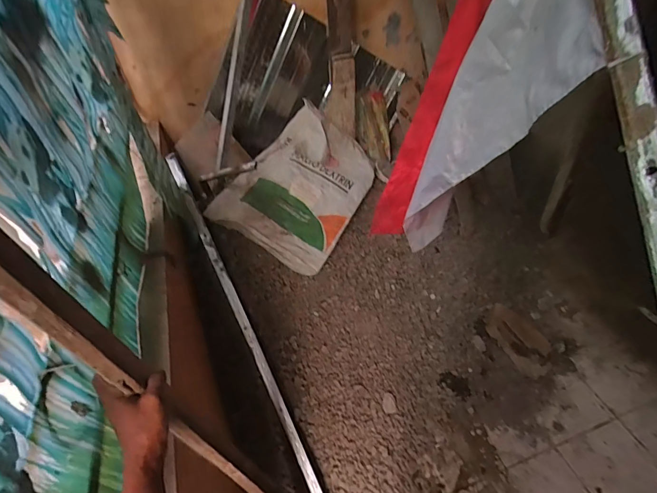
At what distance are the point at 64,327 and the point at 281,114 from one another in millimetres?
1721

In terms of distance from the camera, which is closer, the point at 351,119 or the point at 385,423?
the point at 385,423

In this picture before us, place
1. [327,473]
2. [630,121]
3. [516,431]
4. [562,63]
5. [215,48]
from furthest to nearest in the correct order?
[215,48]
[516,431]
[327,473]
[562,63]
[630,121]

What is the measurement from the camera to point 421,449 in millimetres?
1381

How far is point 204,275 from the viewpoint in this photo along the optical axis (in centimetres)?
135.8

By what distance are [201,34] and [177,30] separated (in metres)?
0.096

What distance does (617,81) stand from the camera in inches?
15.88

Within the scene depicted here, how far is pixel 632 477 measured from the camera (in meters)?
1.262

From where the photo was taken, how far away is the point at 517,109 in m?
0.607

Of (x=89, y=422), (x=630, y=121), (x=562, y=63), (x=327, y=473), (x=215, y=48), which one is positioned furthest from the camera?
(x=215, y=48)

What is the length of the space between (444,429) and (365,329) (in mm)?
474

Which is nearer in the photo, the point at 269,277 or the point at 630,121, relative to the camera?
the point at 630,121

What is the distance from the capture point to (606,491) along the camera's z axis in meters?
1.245

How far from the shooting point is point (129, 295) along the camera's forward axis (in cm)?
92.3

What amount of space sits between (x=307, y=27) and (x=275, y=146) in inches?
22.04

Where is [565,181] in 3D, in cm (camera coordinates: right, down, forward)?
(107.8, -29.5, 169.9)

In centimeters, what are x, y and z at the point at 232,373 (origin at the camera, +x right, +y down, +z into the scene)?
(-33.8, 44.7, 131.7)

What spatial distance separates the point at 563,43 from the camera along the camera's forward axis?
1.601ft

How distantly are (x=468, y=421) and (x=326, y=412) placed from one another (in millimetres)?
558

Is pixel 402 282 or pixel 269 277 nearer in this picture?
pixel 269 277

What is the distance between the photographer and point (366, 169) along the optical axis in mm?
1736

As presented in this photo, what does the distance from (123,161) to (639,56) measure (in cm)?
128.7

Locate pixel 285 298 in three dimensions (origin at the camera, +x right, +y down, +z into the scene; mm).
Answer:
(-162, 198, 1420)
